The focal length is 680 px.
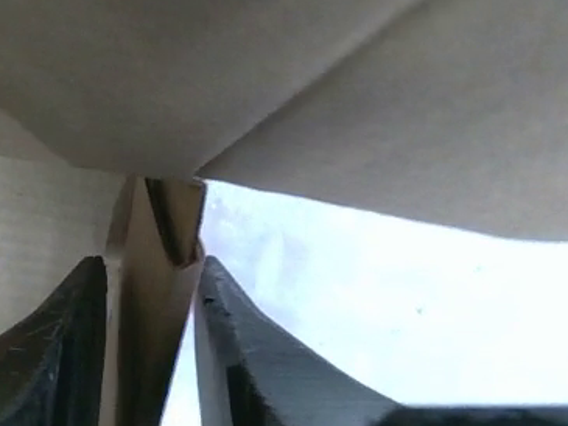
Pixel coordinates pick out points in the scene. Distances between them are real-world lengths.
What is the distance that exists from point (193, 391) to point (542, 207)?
10.2cm

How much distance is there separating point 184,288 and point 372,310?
0.064m

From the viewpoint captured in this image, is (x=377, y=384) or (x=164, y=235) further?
(x=377, y=384)

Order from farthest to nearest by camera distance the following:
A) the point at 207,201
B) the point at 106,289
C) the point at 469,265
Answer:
1. the point at 469,265
2. the point at 207,201
3. the point at 106,289

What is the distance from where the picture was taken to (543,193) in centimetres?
18.2

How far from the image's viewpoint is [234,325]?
10.3cm

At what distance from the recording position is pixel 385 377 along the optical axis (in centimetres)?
19.5

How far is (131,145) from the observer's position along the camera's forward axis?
155 millimetres

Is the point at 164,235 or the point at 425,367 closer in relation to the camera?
the point at 164,235

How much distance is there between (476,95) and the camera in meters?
0.166

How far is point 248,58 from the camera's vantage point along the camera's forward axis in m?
0.154

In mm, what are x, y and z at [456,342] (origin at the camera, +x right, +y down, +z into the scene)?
(46, 35, 198)

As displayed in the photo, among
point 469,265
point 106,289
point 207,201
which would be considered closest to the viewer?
point 106,289

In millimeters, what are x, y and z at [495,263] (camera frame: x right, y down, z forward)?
(55, 13, 191)

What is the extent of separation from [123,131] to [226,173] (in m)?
0.027

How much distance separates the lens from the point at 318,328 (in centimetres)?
18.3

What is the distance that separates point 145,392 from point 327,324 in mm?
57

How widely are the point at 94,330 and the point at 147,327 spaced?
24 mm

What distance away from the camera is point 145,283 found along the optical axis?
139 millimetres

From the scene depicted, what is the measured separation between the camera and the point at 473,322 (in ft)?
0.645

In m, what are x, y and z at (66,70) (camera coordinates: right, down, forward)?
(-0.049, -0.032, 0.145)

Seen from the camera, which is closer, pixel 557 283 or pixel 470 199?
pixel 470 199

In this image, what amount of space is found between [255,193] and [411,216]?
4.1 centimetres
